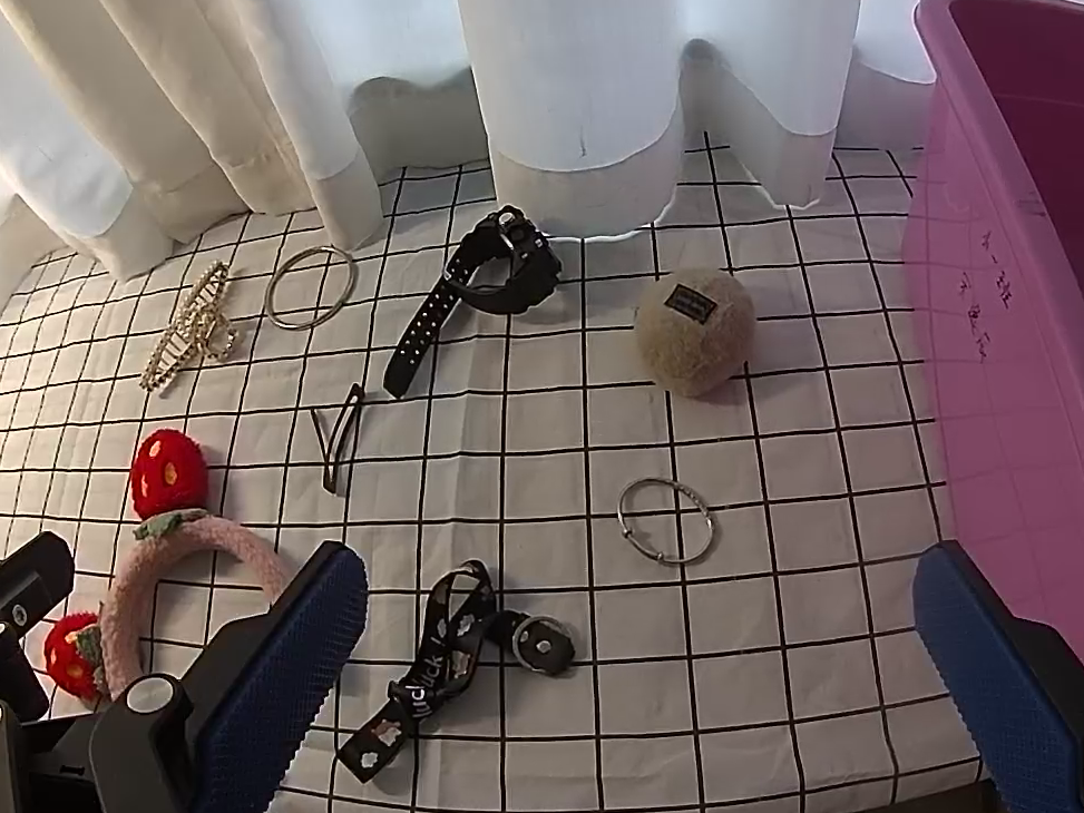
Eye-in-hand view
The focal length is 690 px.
Operator: Starting at the black hair clip in the picture, which direction, left or right, leads horizontally to the beige fuzzy ball? Return JSON.
Robot: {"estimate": "right"}
Operator: After a pan to centre the black hair clip that goes twice as far as needed, on which side of centre does the black hair clip end up, right or left? Return JSON.
Robot: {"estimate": "right"}
